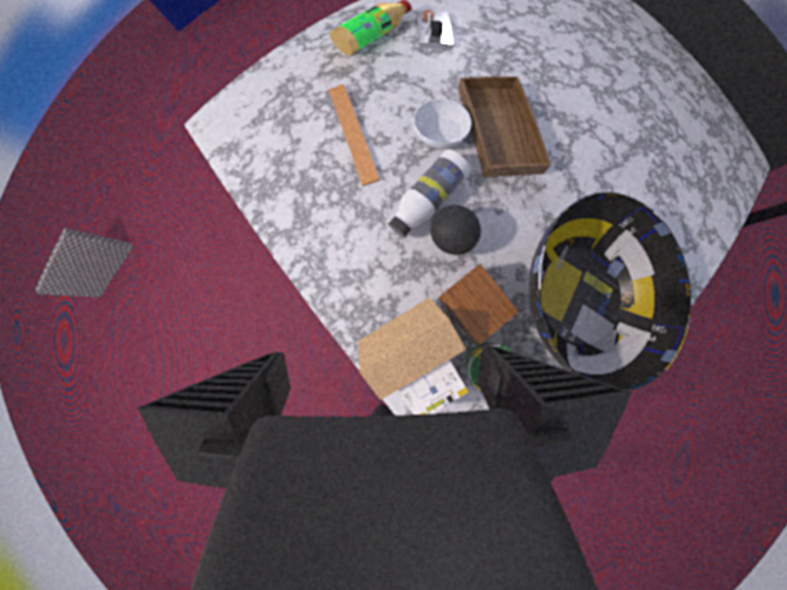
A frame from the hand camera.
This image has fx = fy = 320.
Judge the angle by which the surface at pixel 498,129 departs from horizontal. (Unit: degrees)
0
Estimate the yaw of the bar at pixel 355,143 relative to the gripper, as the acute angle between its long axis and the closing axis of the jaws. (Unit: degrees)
74
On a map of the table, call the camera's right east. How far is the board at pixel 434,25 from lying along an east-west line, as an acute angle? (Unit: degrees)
90
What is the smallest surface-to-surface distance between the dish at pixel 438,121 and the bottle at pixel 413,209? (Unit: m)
0.009
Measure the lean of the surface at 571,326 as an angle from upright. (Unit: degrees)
90
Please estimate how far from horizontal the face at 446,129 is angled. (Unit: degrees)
0
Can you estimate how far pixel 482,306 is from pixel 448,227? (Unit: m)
0.103
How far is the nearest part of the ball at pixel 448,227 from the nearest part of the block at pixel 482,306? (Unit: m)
0.021
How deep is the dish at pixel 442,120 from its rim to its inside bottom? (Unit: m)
0.032
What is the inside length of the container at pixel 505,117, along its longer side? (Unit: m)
0.165
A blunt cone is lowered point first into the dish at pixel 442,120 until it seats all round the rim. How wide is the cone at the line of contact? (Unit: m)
0.080
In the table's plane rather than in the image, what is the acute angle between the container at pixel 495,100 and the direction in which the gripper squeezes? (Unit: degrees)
83
